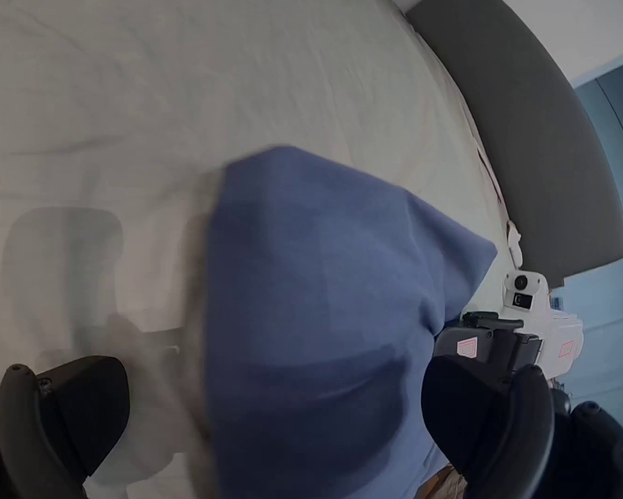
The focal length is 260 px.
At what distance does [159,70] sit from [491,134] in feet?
3.822

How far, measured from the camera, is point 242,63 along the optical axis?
13.9cm

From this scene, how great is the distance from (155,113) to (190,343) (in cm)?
10.4

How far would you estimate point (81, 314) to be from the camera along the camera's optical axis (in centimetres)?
6.4

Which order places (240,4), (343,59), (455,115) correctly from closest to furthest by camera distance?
(240,4)
(343,59)
(455,115)

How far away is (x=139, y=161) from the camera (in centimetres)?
8.9

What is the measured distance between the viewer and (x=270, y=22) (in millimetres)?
174

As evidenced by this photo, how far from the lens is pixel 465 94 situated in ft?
2.933

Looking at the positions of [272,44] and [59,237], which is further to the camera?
[272,44]

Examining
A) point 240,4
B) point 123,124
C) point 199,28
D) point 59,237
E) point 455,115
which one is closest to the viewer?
point 59,237

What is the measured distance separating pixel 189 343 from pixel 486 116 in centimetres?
122.6

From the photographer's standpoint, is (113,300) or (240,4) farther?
(240,4)

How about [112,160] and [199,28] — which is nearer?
[112,160]

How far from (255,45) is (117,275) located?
0.180m

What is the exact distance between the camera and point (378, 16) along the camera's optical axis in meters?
0.480

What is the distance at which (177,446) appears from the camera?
7.5 cm

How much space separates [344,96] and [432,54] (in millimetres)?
1126

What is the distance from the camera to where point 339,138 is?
7.28 inches

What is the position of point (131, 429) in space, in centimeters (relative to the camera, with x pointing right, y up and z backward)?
(-6.2, -6.8, -6.7)

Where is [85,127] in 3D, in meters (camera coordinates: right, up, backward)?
(-0.093, 0.050, -0.074)

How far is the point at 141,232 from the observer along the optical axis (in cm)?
8.4

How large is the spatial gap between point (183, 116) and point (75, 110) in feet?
0.175

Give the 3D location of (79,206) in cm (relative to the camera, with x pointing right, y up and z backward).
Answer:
(-8.4, 1.4, -6.9)
